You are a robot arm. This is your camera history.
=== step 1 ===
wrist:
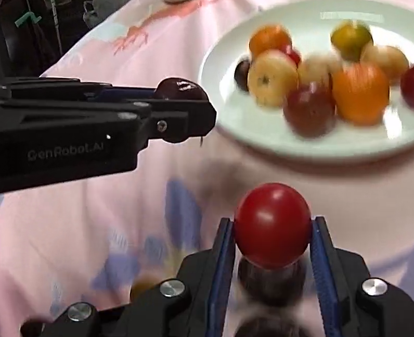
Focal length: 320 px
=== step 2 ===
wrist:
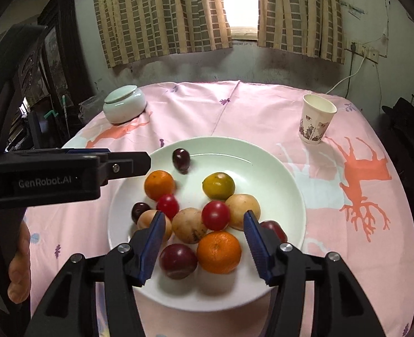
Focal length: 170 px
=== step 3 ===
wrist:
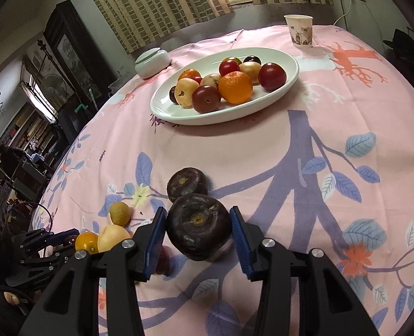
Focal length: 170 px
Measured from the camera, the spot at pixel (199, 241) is 101 mm away.
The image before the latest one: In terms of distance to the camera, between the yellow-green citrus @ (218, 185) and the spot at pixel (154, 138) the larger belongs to the spot at pixel (154, 138).
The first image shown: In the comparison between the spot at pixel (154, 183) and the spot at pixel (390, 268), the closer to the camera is the spot at pixel (390, 268).
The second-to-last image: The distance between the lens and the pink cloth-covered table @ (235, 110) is 401 mm.
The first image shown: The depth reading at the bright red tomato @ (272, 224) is 110 mm.
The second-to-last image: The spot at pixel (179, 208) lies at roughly 215 mm from the camera.
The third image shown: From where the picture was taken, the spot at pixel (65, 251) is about 145 mm away.
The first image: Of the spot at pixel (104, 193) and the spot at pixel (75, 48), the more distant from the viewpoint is the spot at pixel (75, 48).
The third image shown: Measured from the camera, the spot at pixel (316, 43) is 275 mm away.
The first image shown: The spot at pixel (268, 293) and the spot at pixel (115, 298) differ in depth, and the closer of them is the spot at pixel (268, 293).
